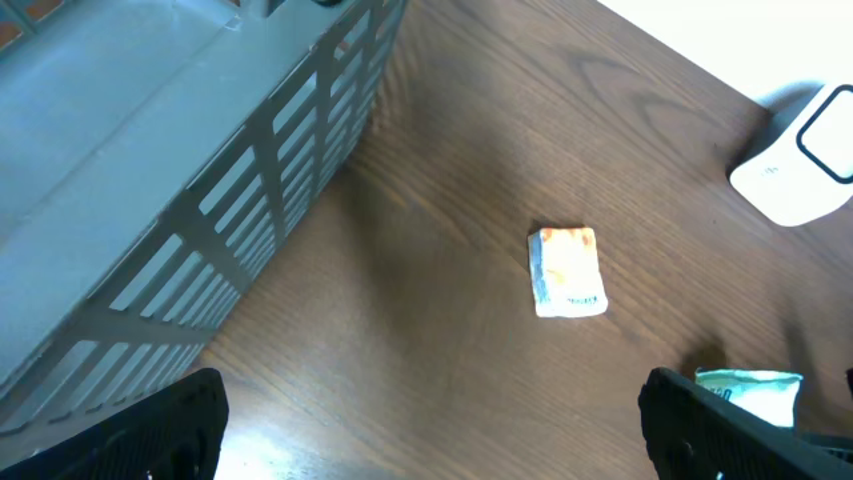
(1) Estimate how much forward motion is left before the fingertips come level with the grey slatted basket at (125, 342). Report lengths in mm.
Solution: Around 51 millimeters forward.
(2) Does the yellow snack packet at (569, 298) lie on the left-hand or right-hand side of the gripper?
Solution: Should be right.
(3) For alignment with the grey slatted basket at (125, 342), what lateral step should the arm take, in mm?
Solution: Should be 108 millimeters left.
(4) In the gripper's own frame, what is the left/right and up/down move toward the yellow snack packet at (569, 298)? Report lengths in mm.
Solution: Shift 117 millimeters right and 129 millimeters down.
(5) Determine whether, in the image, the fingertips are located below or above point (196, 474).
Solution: The fingertips appear above point (196, 474) in the image.
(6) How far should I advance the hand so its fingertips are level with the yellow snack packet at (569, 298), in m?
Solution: 0.233 meters in the pointing direction.
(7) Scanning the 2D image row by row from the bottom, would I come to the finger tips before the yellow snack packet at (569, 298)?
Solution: Yes.
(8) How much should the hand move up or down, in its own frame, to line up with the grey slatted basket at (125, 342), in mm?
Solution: The gripper should go 28 millimeters down.
